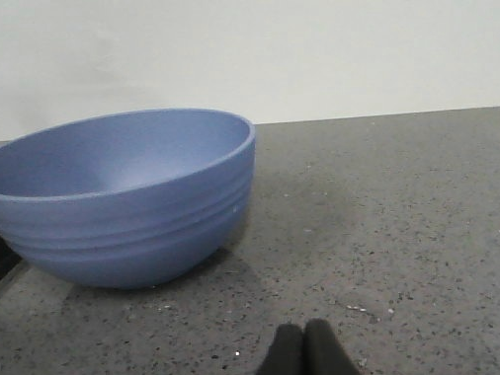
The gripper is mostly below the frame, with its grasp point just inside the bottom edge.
[request] Which way, and how far, should the hand shift sideways to be centered on the light blue ribbed bowl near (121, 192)?
[A] right 7.7 centimetres [B] left 7.7 centimetres
[reply] B
[request] Advance the TCP 5 centimetres along its approach direction: would it remain short of the light blue ribbed bowl?
[A] No [B] Yes
[reply] B
[request] Given the wrist camera frame, should the end effector be moved up or down to point directly at the light blue ribbed bowl?
[A] down [B] up
[reply] B
